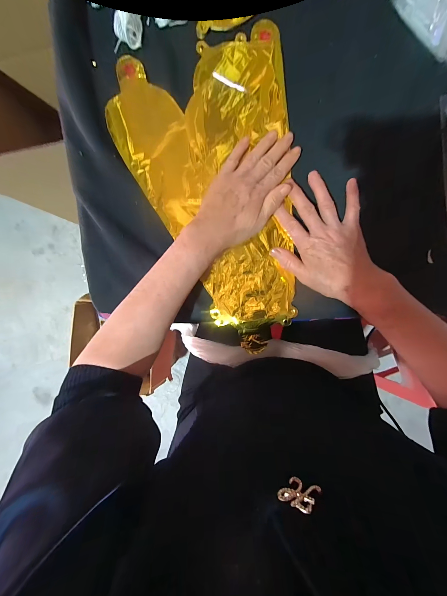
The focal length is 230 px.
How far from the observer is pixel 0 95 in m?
0.742

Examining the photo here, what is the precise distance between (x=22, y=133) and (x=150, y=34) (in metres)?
0.811

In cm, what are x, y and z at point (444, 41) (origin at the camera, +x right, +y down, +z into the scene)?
(26.5, -30.7, 27.7)

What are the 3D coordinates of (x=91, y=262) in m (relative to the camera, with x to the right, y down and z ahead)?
(-0.202, -0.055, 0.354)

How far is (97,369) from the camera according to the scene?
245 millimetres

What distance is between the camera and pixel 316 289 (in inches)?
12.44

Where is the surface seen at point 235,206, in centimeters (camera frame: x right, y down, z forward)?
(1.5, -12.0, 30.3)

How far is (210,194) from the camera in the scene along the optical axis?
1.022 ft

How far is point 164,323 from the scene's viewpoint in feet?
0.921

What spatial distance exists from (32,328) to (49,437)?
1175mm

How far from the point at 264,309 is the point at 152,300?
0.515ft

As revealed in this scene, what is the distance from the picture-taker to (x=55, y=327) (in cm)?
110.9

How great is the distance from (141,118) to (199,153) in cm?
9.2

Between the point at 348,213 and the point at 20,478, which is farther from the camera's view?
the point at 348,213

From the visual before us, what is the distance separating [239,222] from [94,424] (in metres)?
0.269

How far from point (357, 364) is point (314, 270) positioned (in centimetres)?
24.0

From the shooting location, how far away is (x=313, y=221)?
1.031 feet

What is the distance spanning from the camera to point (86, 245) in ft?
1.156

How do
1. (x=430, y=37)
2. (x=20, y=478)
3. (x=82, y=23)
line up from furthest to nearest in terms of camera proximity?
(x=82, y=23) > (x=430, y=37) > (x=20, y=478)

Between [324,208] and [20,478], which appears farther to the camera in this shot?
[324,208]

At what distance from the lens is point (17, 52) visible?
0.735 metres

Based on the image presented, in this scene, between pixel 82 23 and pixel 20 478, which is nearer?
pixel 20 478

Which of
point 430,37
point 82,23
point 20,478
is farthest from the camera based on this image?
point 82,23
